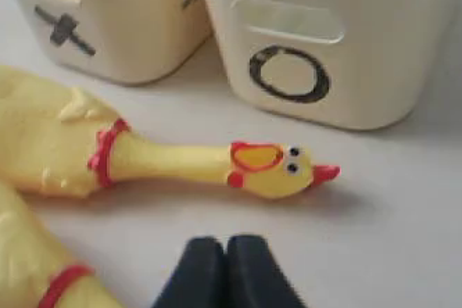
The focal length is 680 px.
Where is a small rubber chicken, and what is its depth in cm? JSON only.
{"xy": [40, 135], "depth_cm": 48.2}
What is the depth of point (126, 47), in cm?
55.9
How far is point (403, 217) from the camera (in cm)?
45.7
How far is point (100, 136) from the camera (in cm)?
47.6
